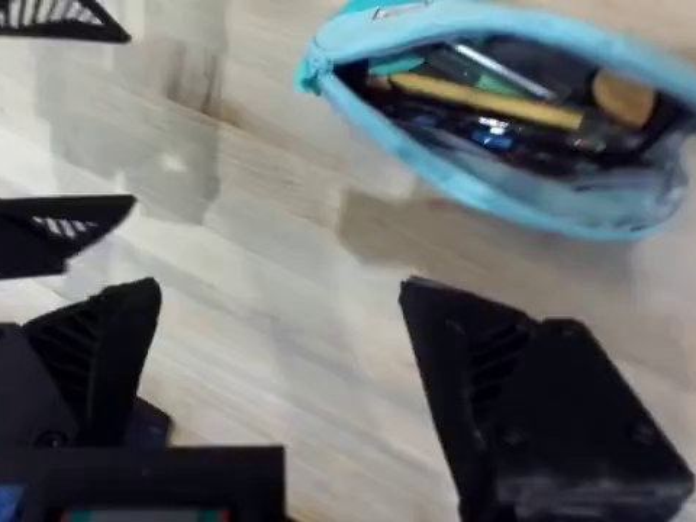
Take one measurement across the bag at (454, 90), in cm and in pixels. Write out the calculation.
Real span ≈ 21.4 cm
Opposite edges: (311, 42), (681, 166)
Apparent span = sqrt((681 - 311)^2 + (166 - 42)^2) = 390 px
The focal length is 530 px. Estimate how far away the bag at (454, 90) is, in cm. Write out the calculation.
Depth = focal length * real span / apparent span = 530 * 21.4 / 390 = 29.1 cm
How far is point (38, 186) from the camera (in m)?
0.523
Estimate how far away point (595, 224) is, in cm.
26.8
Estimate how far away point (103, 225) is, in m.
0.339
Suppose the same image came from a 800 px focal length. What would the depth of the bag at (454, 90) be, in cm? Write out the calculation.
Depth = focal length * real span / apparent span = 800 * 21.4 / 390 = 43.9 cm
